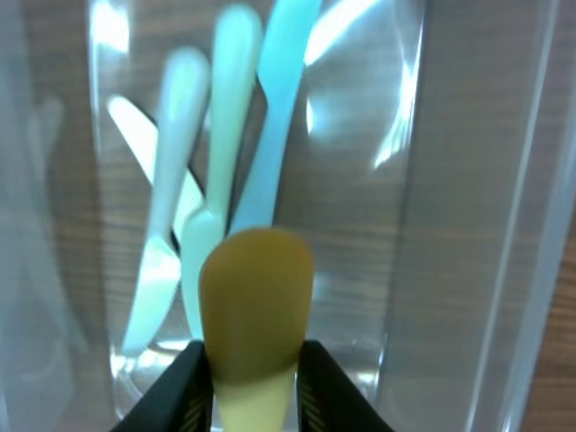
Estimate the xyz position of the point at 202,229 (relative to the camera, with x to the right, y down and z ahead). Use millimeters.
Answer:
(-45, 7, 215)

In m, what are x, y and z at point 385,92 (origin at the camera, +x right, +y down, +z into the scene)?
(0.046, -0.059, 0.204)

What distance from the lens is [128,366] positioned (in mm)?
245

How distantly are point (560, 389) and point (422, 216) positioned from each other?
0.132 m

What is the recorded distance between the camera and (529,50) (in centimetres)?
20.0

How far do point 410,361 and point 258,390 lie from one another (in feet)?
0.595

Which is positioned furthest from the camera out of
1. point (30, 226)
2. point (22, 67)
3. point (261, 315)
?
point (30, 226)

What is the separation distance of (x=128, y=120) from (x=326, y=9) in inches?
4.33

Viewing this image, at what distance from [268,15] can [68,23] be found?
0.099 meters

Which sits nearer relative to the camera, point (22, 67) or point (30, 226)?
point (22, 67)

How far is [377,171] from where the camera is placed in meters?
0.214

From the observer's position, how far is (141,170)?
0.213m

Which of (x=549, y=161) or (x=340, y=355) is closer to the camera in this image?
(x=549, y=161)

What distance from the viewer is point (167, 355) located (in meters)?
0.243

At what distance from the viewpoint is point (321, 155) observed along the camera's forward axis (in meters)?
0.212

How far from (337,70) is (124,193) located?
0.415ft

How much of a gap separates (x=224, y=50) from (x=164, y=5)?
1.45 inches

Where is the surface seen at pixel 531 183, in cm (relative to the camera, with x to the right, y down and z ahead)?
(12.0, -1.6, 21.7)

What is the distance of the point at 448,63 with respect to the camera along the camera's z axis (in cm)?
20.1

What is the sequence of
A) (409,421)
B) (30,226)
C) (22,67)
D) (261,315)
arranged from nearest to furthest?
(261,315) → (22,67) → (30,226) → (409,421)

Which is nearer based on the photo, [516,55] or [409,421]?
[516,55]

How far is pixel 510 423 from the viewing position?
0.255m

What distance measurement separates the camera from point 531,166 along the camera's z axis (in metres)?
0.215
